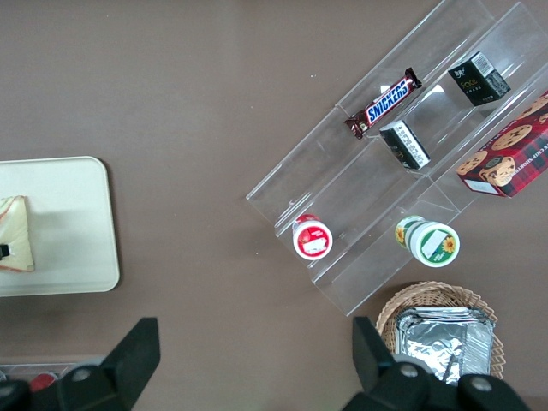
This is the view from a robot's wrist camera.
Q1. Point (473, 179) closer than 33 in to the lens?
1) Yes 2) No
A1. 1

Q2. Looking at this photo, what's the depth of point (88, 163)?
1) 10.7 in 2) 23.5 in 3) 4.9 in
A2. 2

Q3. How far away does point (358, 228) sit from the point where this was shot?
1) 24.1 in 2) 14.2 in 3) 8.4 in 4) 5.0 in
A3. 1

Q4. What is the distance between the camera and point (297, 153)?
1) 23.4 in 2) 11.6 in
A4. 1

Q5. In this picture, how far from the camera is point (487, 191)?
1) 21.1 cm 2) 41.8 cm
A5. 2

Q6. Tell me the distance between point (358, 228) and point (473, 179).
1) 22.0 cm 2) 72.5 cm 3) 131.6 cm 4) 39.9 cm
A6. 1

